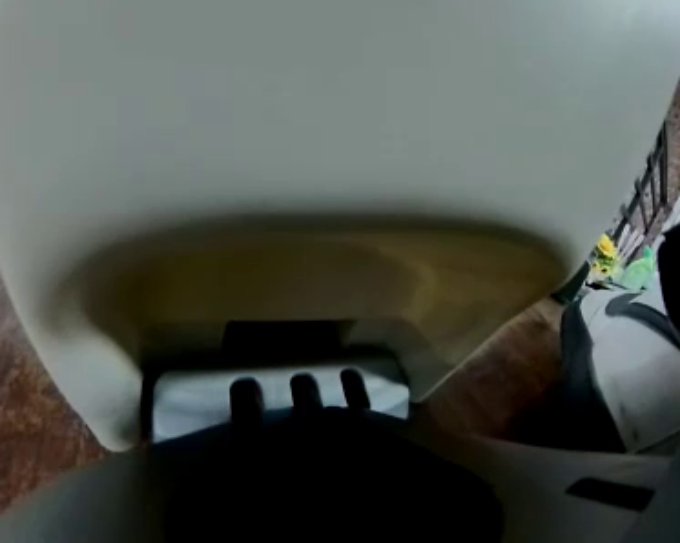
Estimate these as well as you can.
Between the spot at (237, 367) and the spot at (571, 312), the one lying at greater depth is the spot at (571, 312).
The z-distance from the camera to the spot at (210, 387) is 0.11 metres.
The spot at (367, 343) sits 0.13 metres from the camera.
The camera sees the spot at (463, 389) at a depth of 0.18 metres.
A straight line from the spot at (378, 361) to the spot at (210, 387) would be 0.08 metres long.
